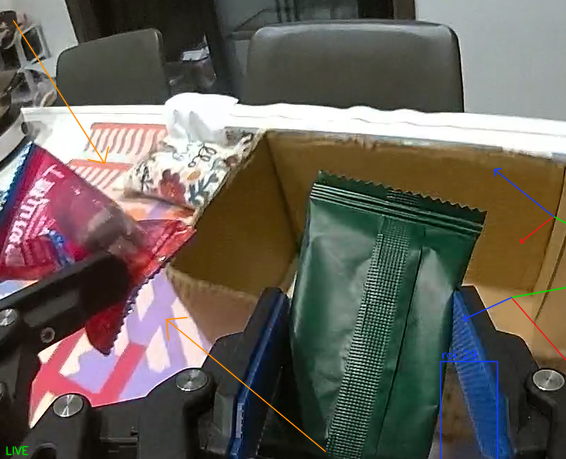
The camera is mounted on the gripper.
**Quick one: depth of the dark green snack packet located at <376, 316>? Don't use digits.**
Eleven centimetres.

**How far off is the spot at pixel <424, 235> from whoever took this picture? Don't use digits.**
Twelve centimetres.

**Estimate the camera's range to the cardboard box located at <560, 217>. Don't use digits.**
Twenty-five centimetres.

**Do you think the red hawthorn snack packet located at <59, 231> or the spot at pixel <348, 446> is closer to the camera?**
The spot at pixel <348, 446>.

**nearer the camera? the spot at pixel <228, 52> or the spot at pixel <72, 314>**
The spot at pixel <72, 314>.

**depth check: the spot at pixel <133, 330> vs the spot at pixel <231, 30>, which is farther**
The spot at pixel <231, 30>.

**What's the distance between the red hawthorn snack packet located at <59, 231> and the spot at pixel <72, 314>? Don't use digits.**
Four centimetres.

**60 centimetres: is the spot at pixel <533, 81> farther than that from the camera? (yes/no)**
Yes.

